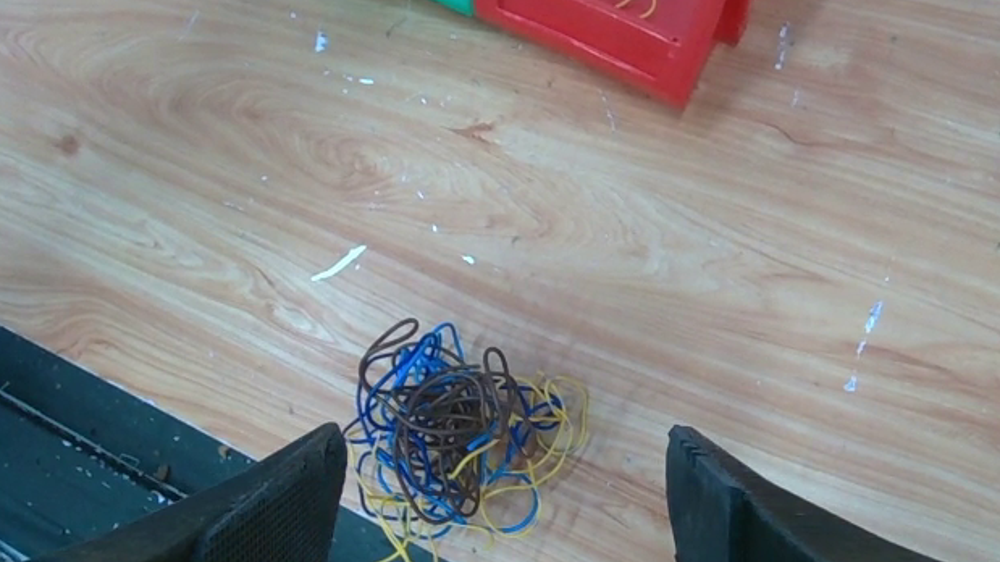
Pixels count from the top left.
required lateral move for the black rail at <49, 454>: left
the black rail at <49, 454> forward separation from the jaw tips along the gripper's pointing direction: 0.123 meters
